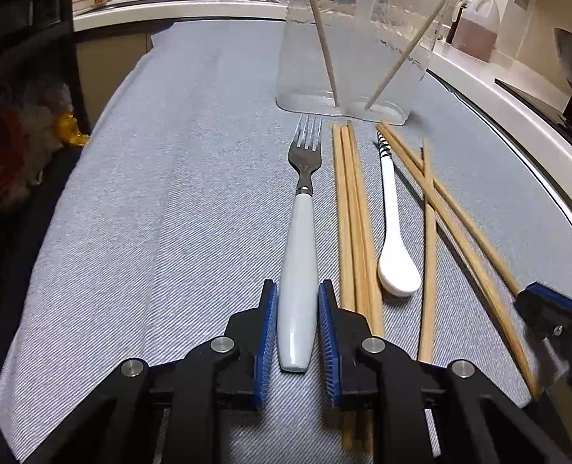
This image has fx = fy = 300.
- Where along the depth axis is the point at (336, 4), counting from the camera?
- 19.1 cm
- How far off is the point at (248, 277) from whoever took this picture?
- 14.1 cm
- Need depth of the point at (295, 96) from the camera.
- 25.9 cm
